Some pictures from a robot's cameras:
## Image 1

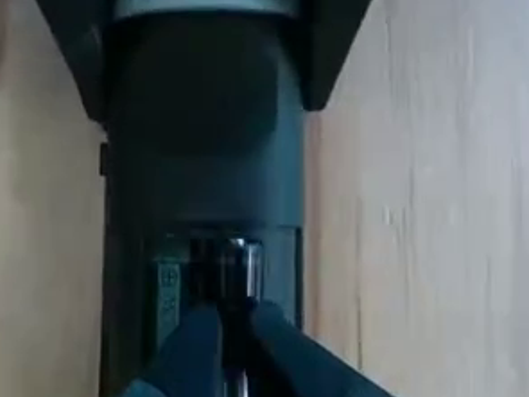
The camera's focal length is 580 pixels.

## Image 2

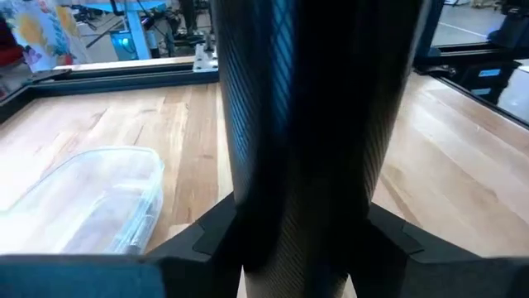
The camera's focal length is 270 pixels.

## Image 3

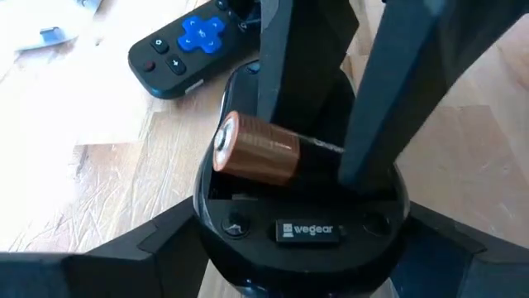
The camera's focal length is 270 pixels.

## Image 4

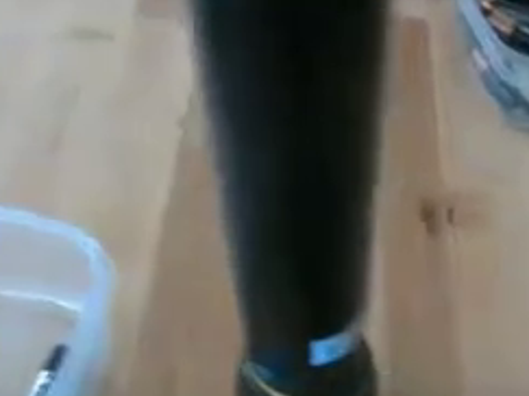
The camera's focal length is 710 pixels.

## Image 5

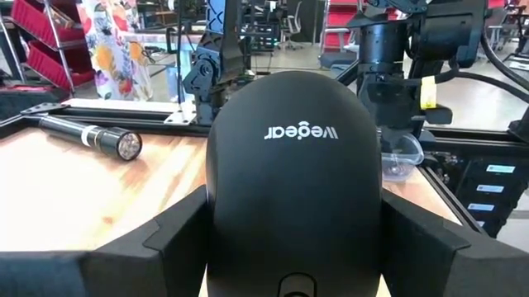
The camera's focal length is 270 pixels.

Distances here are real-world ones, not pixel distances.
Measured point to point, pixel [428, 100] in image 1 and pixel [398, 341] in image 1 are 5.6 cm apart.
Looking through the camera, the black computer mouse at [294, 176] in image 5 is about 7.6 cm away.
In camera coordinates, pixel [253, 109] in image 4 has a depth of 13.1 cm.
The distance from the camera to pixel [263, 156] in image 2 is 6.0 cm.
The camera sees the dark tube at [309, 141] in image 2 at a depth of 5.5 cm.
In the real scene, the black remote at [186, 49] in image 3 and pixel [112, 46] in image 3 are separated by 8.7 cm, point to point.
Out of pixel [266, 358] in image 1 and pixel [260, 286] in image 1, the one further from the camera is pixel [260, 286] in image 1.
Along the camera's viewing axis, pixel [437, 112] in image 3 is 13.2 cm out.
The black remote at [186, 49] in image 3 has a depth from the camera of 15.3 cm.
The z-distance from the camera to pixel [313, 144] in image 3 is 7.6 cm.
